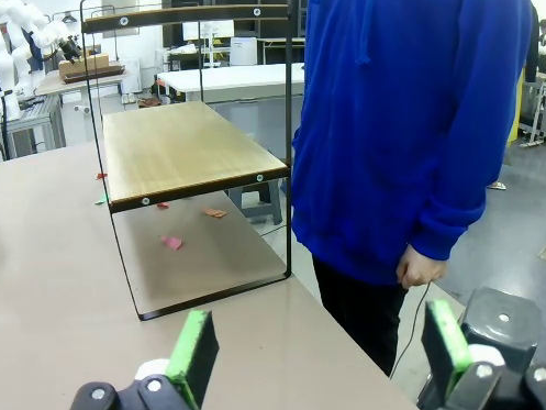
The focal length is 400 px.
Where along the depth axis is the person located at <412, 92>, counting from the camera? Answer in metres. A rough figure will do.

0.51 m

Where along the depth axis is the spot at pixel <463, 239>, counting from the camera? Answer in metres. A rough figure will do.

2.10 m

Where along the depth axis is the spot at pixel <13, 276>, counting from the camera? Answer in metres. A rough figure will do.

0.52 m

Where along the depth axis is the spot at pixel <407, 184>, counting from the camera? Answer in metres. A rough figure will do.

0.57 m

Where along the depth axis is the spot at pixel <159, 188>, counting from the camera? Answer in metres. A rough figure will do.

0.41 m

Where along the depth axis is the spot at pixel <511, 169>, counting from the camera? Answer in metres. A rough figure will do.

2.99 m

